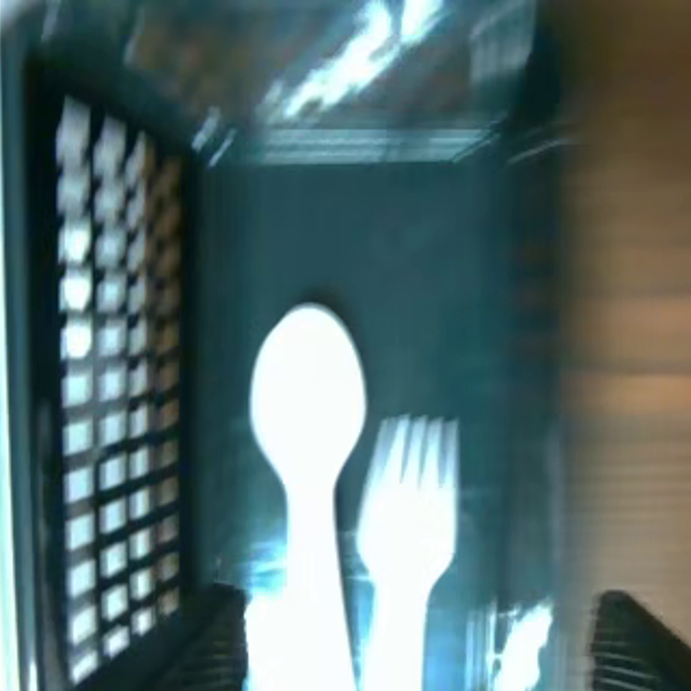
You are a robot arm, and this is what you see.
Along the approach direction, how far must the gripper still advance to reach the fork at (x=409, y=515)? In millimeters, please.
Roughly 125 millimeters ahead of the tips.
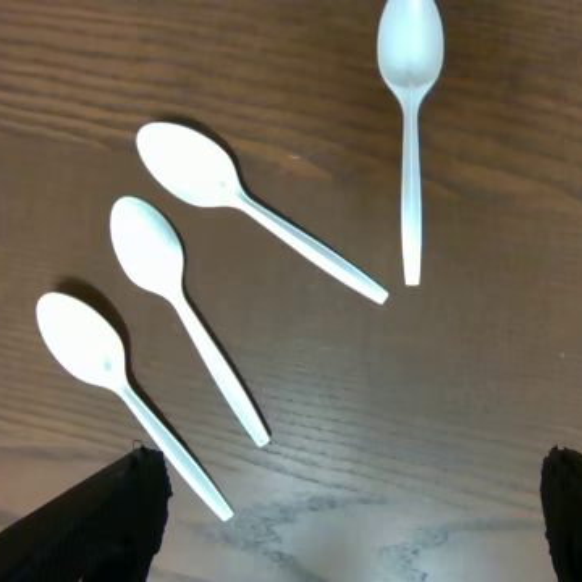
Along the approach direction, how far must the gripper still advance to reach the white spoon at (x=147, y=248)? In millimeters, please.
Roughly 217 millimeters ahead of the tips.
